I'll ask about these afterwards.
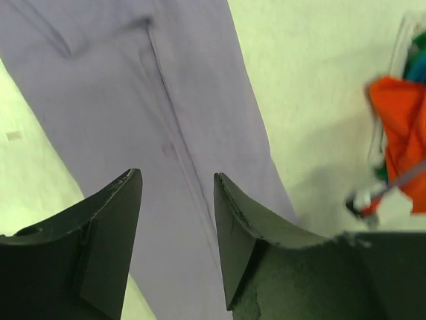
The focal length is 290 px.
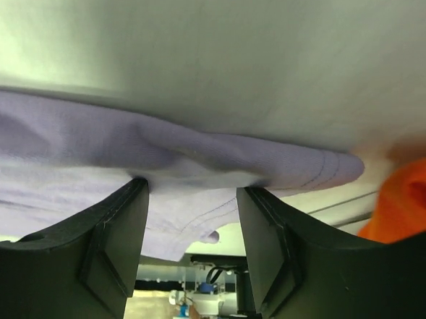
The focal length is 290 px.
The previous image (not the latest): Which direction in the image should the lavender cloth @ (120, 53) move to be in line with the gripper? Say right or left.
right

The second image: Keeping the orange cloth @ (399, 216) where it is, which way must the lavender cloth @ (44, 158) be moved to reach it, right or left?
right

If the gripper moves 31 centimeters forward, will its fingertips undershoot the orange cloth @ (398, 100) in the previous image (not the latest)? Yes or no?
No

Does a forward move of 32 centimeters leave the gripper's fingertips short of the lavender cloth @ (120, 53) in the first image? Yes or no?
No

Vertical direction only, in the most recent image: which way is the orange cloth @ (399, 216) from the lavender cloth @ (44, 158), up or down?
down

